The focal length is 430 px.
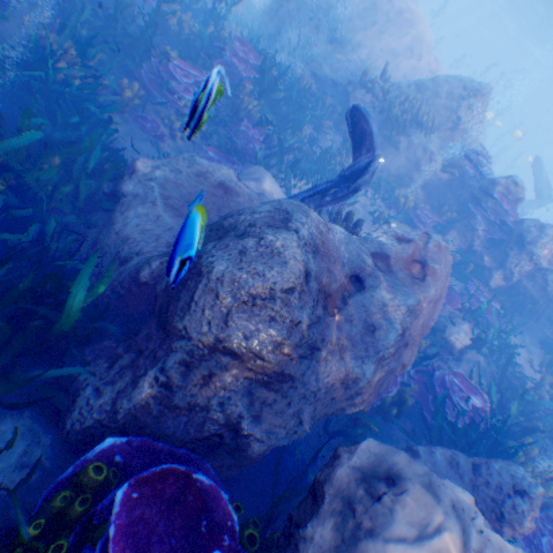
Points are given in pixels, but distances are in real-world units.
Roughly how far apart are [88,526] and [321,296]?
9.94 feet

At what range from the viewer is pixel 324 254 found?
530cm

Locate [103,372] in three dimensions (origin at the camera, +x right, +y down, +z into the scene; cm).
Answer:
(-165, 93, 434)

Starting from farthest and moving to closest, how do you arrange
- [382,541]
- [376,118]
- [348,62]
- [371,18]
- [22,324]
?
[371,18], [348,62], [376,118], [22,324], [382,541]

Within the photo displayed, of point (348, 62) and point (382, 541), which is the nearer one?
point (382, 541)

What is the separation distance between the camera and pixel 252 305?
4234 mm

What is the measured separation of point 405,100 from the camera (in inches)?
514

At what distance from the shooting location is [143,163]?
6.81 m

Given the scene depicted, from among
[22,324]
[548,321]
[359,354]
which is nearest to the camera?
[22,324]

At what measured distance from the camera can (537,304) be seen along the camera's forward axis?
11.4 meters

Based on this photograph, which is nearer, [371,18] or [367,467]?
[367,467]

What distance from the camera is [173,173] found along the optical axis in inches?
267

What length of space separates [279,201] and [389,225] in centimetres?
275

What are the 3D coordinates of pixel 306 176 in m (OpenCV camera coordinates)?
(0.84, -2.66, 11.29)

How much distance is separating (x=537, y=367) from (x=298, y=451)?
768cm

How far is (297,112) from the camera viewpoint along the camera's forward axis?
1241 centimetres

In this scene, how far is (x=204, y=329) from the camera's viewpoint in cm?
415

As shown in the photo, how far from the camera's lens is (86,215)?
680cm

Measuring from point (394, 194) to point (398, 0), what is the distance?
13.3 m

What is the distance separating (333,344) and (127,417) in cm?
237

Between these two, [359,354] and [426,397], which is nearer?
[359,354]

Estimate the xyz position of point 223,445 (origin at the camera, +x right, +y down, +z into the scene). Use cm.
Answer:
(-52, 169, 443)

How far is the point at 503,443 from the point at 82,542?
24.3ft
